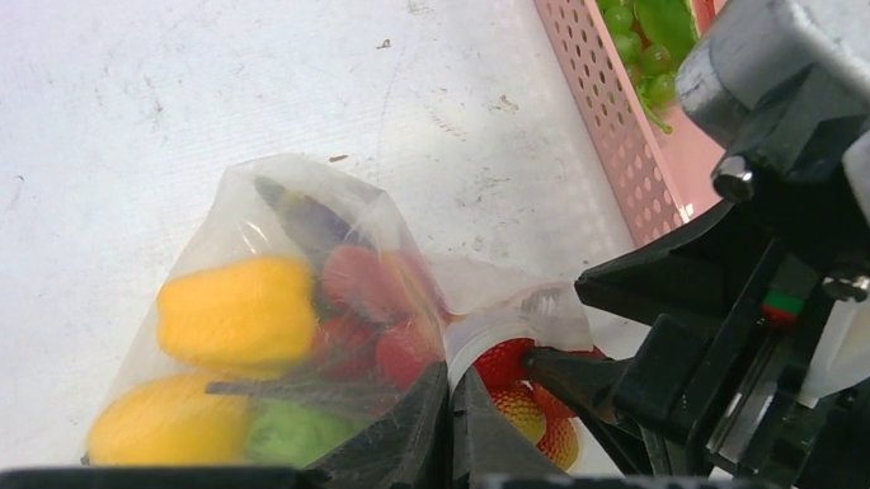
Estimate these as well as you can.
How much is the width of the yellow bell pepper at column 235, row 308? Approximately 6.0cm.
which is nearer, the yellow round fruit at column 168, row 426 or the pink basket The yellow round fruit.
